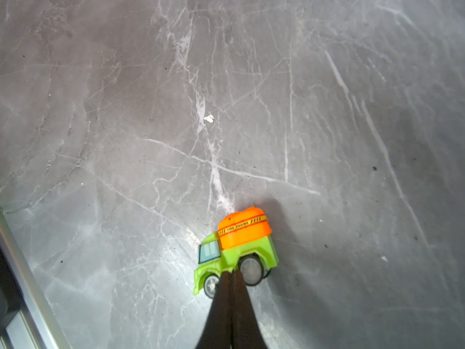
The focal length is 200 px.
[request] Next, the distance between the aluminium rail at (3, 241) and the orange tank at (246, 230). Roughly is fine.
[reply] 243 mm
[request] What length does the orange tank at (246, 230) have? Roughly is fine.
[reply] 29 mm
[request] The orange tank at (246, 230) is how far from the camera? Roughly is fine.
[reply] 105 mm
